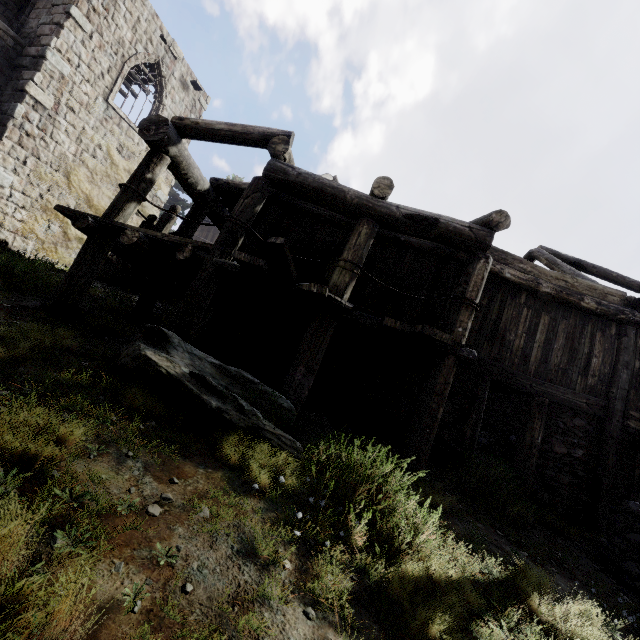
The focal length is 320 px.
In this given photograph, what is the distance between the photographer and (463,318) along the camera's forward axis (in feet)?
18.9

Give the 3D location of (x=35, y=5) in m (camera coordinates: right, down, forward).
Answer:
(-9.62, -10.63, 10.82)

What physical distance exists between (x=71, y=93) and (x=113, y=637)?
14906 mm

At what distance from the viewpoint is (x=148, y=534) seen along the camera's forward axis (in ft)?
7.26

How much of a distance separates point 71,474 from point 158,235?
15.3 feet

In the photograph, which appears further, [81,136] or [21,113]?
[81,136]

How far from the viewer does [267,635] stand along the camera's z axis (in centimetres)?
191

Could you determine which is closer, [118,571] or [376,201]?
[118,571]

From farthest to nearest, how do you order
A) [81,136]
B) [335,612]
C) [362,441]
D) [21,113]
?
[81,136], [21,113], [362,441], [335,612]

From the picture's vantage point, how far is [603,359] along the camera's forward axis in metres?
7.95

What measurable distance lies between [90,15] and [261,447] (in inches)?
601

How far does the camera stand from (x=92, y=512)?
2.18 meters

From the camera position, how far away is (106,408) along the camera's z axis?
325 centimetres

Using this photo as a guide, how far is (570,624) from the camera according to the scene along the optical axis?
3.08m

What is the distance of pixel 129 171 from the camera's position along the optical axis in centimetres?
1330

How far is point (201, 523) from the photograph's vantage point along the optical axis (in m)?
2.53

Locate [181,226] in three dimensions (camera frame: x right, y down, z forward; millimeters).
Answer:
(-3757, -2536, 8680)

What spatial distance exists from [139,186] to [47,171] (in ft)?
24.0

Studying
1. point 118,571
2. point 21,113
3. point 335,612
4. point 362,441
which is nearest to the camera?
point 118,571

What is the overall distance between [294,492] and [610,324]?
917 centimetres

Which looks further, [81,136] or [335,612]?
[81,136]

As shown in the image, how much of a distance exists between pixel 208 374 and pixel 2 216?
1040 cm

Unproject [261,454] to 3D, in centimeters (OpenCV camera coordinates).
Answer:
(-64, 148, 353)
